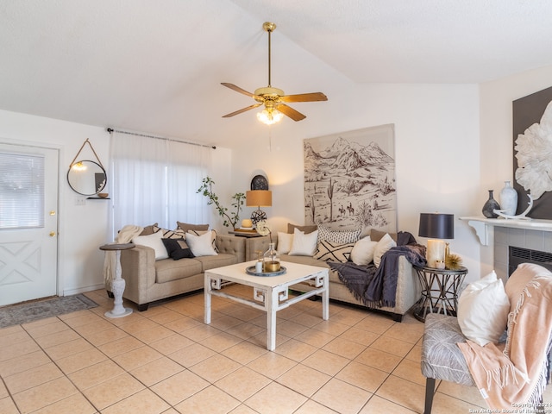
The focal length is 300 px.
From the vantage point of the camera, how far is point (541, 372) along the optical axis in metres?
1.53

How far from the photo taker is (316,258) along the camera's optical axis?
4.12 meters

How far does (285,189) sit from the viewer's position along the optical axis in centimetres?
531

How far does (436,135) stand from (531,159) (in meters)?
1.08

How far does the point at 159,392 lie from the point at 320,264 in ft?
7.83

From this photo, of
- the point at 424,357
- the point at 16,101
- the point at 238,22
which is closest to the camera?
the point at 424,357

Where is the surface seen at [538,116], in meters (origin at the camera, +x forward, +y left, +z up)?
(2.76, -2.38, 0.82)

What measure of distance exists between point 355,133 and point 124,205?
3576mm

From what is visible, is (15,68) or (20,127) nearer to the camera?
(15,68)

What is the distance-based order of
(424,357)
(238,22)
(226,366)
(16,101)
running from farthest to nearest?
(16,101) → (238,22) → (226,366) → (424,357)

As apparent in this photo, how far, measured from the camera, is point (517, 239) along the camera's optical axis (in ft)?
9.71

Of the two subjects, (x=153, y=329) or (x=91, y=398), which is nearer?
(x=91, y=398)

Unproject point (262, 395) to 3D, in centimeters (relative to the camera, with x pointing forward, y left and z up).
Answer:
(199, 9, -123)

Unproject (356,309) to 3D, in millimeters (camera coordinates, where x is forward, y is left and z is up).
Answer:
(3602, -955, -1210)

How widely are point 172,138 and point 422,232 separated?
4042mm

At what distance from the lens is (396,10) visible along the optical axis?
2.22 m

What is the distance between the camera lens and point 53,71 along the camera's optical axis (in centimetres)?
308

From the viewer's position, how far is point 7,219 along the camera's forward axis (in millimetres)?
3664

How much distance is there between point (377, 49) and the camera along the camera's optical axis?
2.95 m

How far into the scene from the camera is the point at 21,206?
3.76 m

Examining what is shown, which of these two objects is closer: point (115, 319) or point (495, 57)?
point (495, 57)

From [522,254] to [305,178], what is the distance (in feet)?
9.71

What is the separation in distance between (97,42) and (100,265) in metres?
2.97
